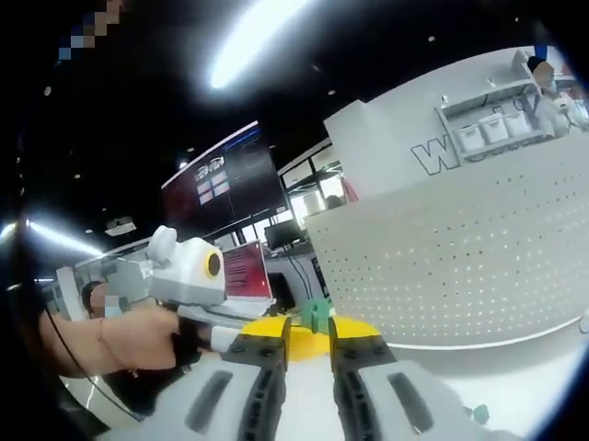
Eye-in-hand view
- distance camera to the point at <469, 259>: 23.8 cm
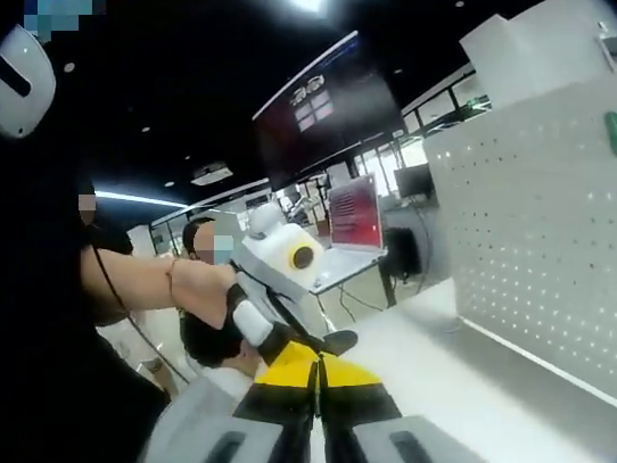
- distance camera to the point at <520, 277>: 24.1 cm
